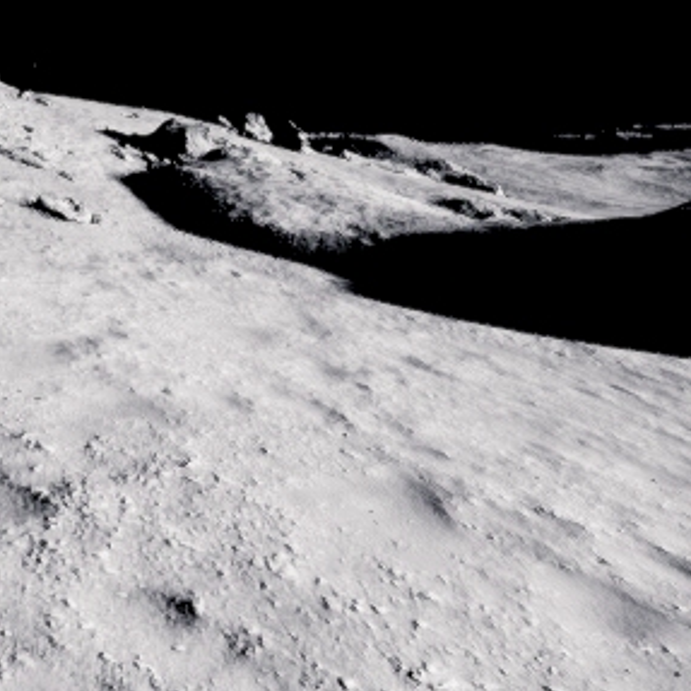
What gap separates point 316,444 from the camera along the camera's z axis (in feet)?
23.2

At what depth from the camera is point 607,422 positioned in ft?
37.7

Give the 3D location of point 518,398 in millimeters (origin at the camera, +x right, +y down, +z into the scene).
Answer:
(2475, 758, 11702)

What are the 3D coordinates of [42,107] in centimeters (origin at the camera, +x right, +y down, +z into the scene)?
(-1485, -1162, 3569)

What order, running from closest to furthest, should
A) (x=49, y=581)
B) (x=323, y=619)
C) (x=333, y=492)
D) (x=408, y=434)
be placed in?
(x=49, y=581) < (x=323, y=619) < (x=333, y=492) < (x=408, y=434)

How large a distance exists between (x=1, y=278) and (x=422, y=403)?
20.7 feet

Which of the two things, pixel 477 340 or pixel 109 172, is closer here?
pixel 477 340

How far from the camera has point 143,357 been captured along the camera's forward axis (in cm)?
856

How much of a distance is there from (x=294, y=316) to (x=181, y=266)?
404 centimetres

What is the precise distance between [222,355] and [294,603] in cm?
567

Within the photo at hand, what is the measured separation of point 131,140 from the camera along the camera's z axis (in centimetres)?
3760

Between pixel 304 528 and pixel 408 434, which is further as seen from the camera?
pixel 408 434

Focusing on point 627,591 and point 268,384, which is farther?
point 268,384

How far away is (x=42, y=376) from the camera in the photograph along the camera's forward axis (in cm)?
699

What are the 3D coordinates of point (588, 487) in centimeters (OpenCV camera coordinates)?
(231, 136, 784)

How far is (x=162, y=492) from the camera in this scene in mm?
5258

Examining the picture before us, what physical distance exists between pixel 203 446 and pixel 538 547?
267 cm

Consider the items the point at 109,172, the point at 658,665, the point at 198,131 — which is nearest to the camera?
the point at 658,665

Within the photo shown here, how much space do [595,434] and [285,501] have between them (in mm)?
6043

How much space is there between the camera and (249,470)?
5987mm

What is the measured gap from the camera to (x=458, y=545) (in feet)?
18.3

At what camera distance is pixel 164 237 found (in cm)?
2055

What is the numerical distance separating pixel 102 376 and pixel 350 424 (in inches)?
101
